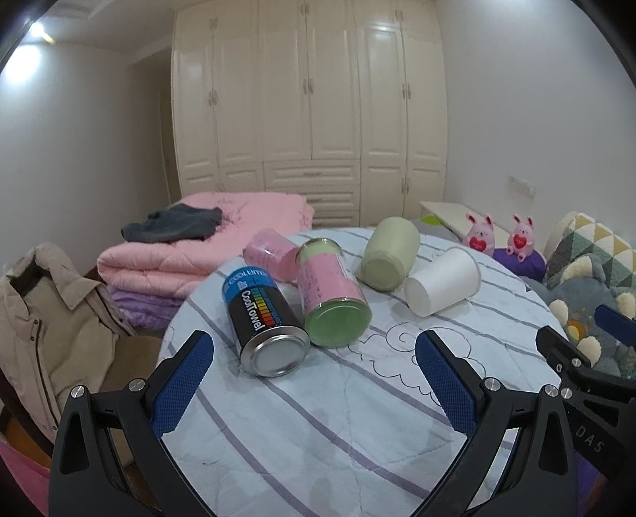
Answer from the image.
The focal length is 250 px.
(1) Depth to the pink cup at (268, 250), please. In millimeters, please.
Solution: About 335 mm.
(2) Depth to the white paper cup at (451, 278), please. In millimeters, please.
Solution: About 255 mm.
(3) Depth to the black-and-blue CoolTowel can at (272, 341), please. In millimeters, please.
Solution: About 185 mm.
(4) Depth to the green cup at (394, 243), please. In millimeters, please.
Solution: About 319 mm.
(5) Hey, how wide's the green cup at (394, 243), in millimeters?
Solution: Approximately 70 mm.
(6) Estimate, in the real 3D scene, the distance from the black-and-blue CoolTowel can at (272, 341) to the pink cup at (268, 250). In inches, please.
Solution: It comes to 6.8 in.
